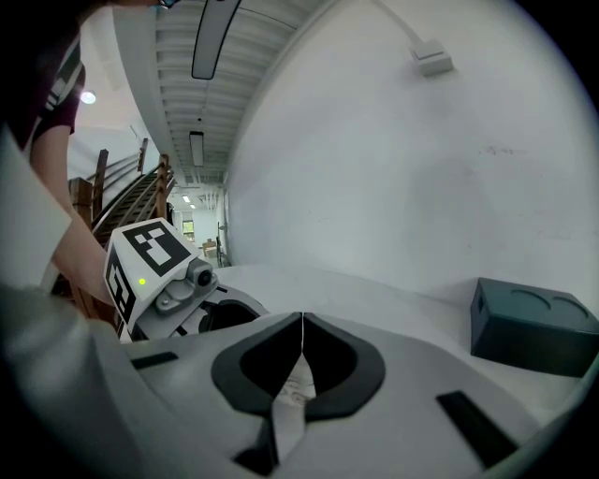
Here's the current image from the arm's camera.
### the depth at pixel 276,227?
Roughly 85.0 cm

### Which is the far one, pixel 275,222 or pixel 290,179?
Pixel 275,222

### Report the depth value at pixel 347,255.
Roughly 44.0 cm

### Give me the range from the camera to pixel 323,140.
Roughly 46.0 cm

### Measure the straight-line distance from pixel 347,255 to pixel 290,179.
Roughly 46.9 cm

### Tell me the distance from the camera to pixel 359,217.
Roughly 38.9 cm

